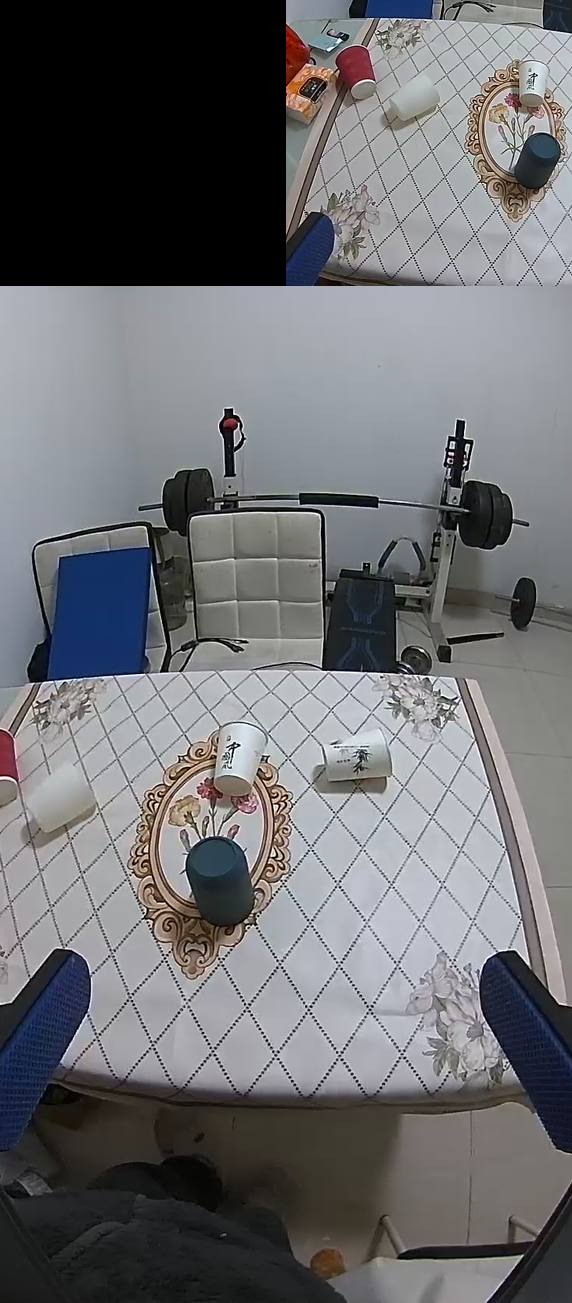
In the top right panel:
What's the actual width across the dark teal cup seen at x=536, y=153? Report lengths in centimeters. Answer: 7 centimeters, roughly.
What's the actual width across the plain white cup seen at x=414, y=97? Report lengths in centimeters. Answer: 7 centimeters, roughly.
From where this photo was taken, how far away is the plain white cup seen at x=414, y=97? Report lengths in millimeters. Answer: 633 millimeters, roughly.
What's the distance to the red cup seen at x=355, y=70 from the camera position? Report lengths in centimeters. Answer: 66 centimeters or so.
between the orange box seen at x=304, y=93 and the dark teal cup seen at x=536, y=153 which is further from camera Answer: The orange box is further.
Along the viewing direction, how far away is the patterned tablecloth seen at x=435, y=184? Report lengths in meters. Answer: It's roughly 0.57 meters from the lens.
